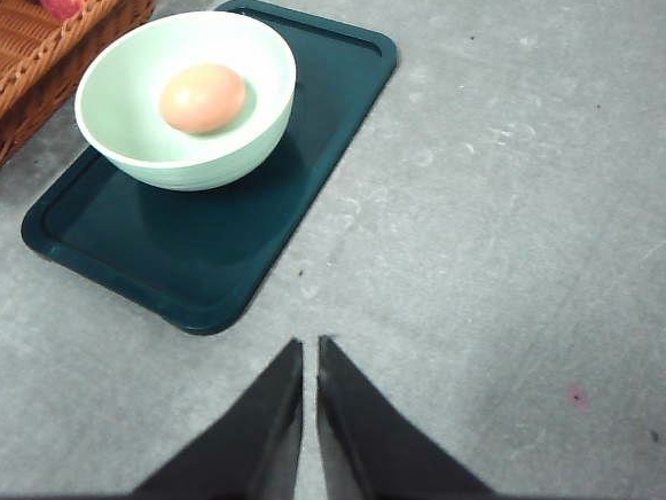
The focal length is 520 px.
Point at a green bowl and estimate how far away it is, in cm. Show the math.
Position in the image: (122, 123)
Opposite edges: (75, 100), (291, 100)
Size in pixels = 291 - 75 = 216 px
Real size ~ 12.7 cm
Distance = focal length * real size / size in pixels = 520 * 12.7 / 216 = 30.6 cm
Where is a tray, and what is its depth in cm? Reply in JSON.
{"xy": [190, 255], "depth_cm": 31.7}
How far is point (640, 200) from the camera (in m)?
0.32
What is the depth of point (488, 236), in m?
0.31
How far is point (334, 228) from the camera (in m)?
0.33
